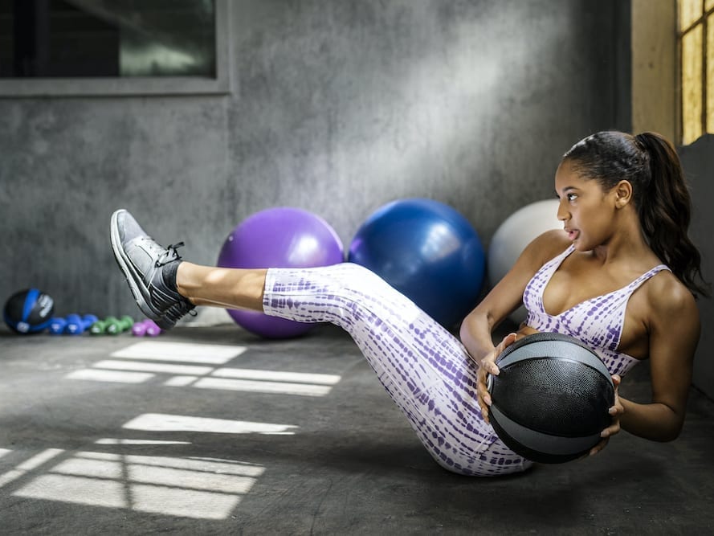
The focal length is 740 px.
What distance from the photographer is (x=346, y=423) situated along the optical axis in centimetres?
263

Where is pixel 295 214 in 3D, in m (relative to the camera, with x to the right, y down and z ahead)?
(-0.36, -0.31, 4.34)

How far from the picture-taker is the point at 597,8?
15.9 feet

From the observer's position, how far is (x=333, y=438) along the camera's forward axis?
8.01 feet

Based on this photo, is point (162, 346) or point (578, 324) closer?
point (578, 324)

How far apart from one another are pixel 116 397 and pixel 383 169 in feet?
8.54

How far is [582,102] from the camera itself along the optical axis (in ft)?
16.0

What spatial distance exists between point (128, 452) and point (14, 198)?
137 inches

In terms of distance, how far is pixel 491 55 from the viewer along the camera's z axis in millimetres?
4932

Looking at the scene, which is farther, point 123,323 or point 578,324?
point 123,323

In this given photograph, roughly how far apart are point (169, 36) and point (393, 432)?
3.58m

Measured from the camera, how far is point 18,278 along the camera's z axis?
519 cm

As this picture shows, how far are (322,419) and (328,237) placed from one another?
179cm

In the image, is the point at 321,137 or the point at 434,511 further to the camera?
the point at 321,137

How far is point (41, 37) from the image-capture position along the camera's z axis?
5.16 metres

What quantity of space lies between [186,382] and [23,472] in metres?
1.25

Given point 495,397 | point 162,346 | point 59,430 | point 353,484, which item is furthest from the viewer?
point 162,346

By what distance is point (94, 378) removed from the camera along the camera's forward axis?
3.39 meters

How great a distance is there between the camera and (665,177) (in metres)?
1.80

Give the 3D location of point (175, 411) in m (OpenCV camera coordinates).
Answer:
(-0.68, 0.54, 2.79)

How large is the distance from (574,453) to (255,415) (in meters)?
1.44

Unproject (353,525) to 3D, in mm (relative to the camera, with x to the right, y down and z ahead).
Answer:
(-7, 596, 1718)

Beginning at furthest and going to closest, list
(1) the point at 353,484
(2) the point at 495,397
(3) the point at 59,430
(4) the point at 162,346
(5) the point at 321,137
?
(5) the point at 321,137 → (4) the point at 162,346 → (3) the point at 59,430 → (1) the point at 353,484 → (2) the point at 495,397
